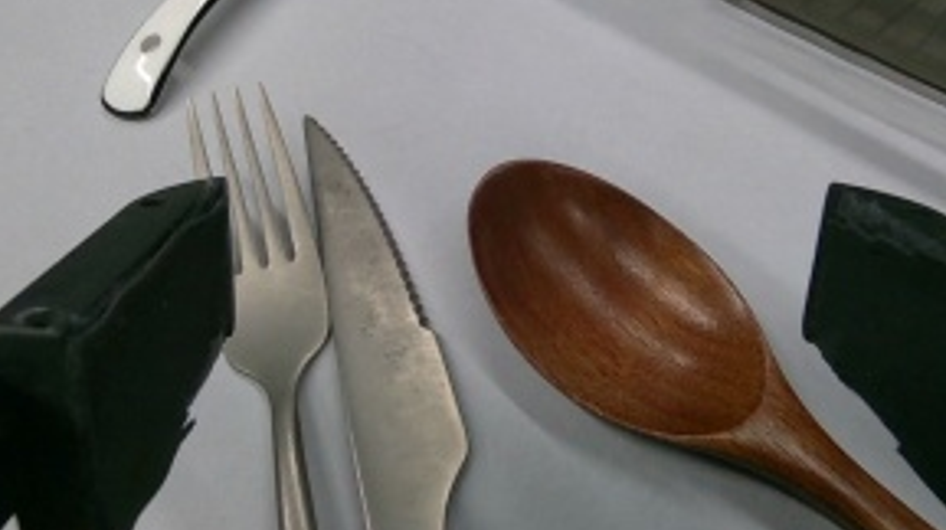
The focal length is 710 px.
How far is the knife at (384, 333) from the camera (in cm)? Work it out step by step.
Physical span ≈ 1.8 cm
Endpoints: (336, 342), (426, 326)
Span in pixels = √((426 - 336)² + (342 - 326)²) = 91 px
Depth = focal length · physical span / span in pixels = 710 · 1.8 / 91 = 14.0 cm
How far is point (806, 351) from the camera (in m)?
0.14
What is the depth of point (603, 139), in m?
0.18
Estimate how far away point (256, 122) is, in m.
0.19
